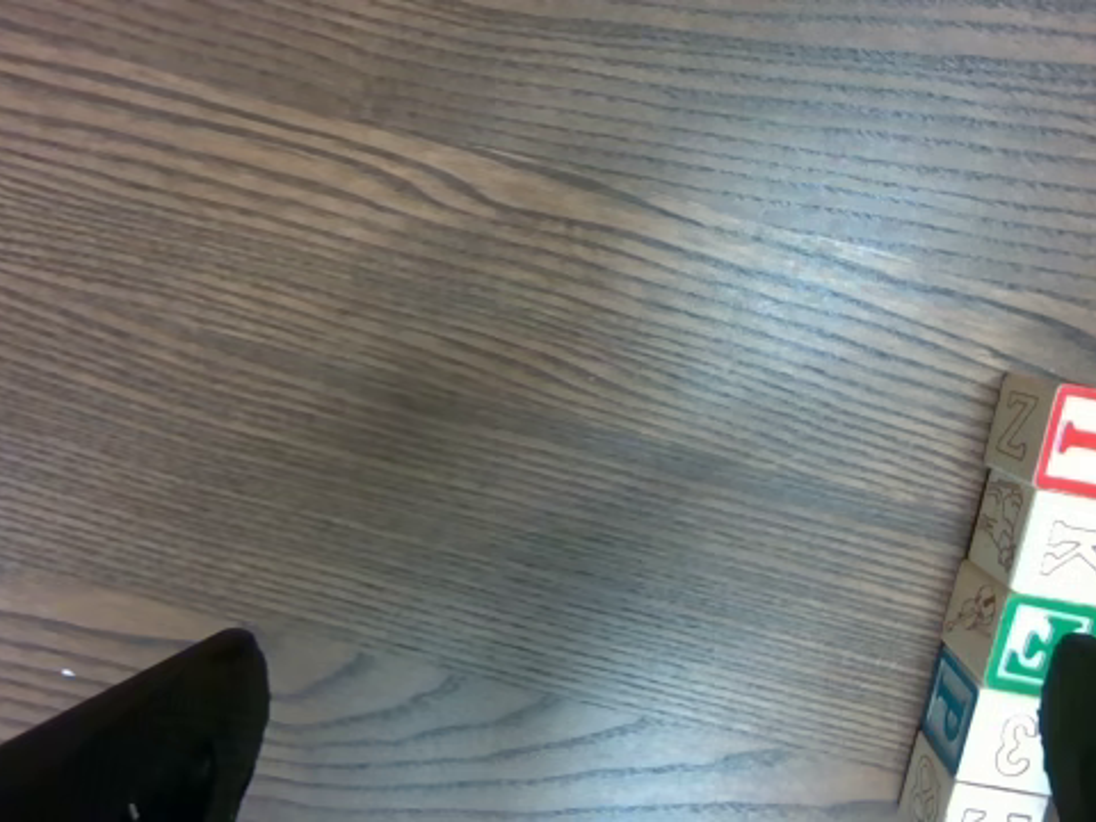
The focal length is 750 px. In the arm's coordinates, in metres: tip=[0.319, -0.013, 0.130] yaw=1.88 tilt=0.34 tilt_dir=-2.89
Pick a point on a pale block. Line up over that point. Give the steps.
Pale block: at (1003, 626)
Going straight down, the gripper lands at: (632, 468)
Gap right in the picture: about 0.106 m
Gap up in the picture: about -0.039 m
Picture right, in the arm's axes = (cos(yaw), sin(yaw)) = (cos(1.88), sin(1.88)) = (-0.304, 0.953)
Picture up, in the arm's axes = (-sin(yaw), cos(yaw)) = (-0.953, -0.304)
Move = gap right * picture right + gap up * picture up = 0.106 * (-0.304, 0.953) + (-0.039) * (-0.953, -0.304) = (0.005, 0.113) m
Target = tip + move = (0.319, -0.013) + (0.005, 0.113) = (0.324, 0.100) m
Distance to move = sqrt(0.005^2 + 0.113^2) = 0.113 m
Lined up before the move (within 0.02 m)? 0.113 >= 0.02, so no
